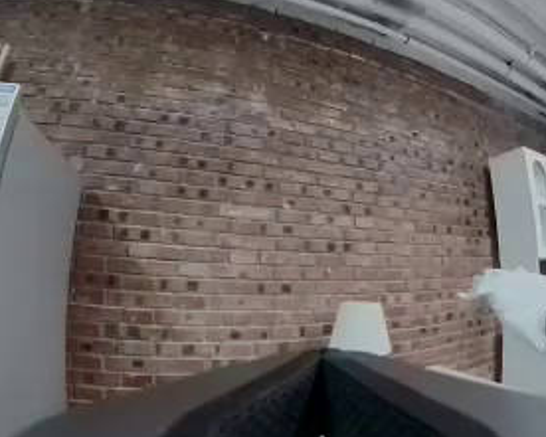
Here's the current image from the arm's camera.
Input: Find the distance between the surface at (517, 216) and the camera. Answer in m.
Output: 1.355
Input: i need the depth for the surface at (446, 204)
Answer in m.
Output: 1.469
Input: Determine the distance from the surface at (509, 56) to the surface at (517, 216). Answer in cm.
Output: 113.1
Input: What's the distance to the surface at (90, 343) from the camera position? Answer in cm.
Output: 93.0
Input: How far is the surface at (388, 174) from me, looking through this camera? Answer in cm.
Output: 138.5
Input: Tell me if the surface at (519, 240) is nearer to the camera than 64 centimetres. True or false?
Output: False
